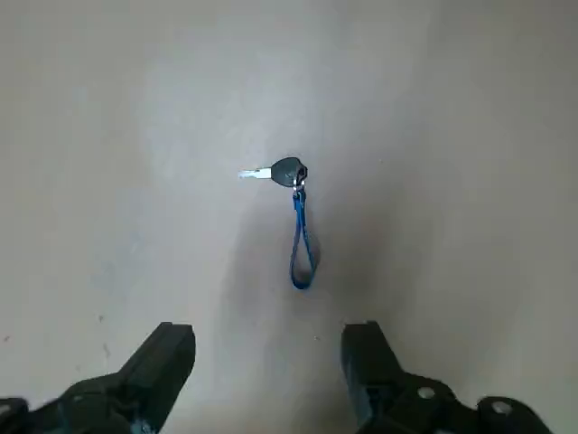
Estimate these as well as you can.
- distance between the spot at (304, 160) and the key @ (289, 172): 18 millimetres.
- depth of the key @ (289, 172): 331 millimetres.
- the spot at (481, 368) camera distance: 363 millimetres.
